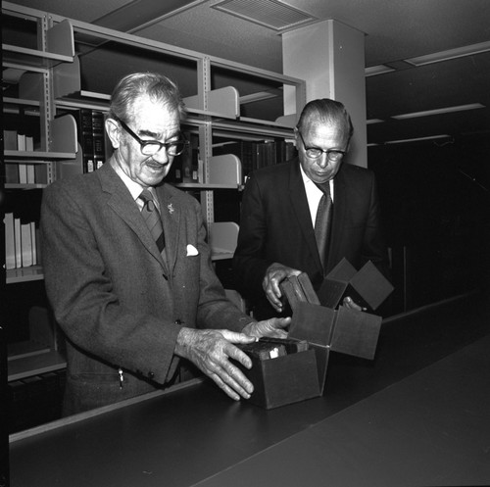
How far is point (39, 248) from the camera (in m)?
2.930
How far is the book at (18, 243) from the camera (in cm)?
285.6
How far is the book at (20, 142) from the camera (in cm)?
317.2
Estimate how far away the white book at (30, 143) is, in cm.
324.0
